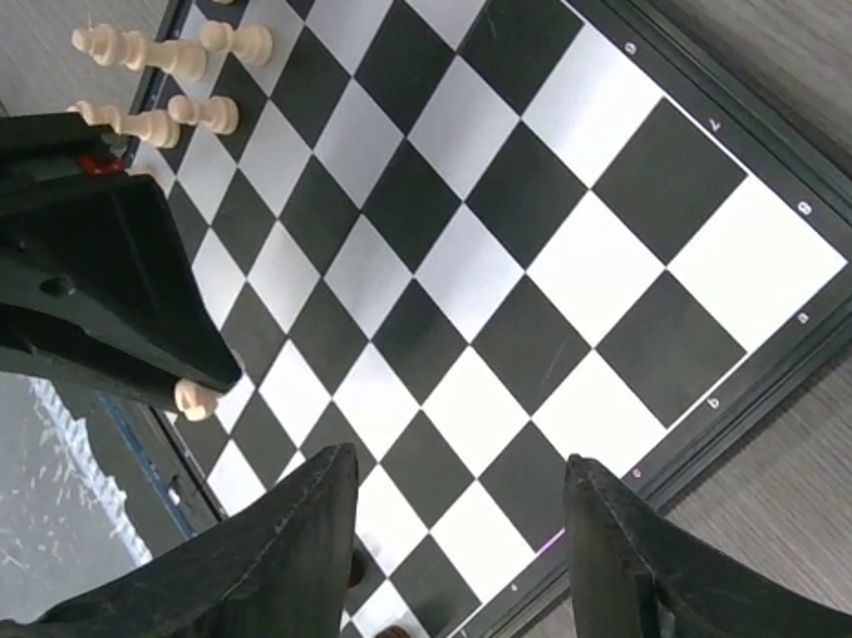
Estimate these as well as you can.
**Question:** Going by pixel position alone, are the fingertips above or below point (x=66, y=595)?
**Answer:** above

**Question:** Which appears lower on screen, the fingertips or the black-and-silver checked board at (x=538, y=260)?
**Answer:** the fingertips

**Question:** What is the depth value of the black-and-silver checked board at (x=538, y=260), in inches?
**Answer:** 10.4 inches

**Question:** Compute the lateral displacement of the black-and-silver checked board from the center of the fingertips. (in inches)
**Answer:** right: 1.0 inches

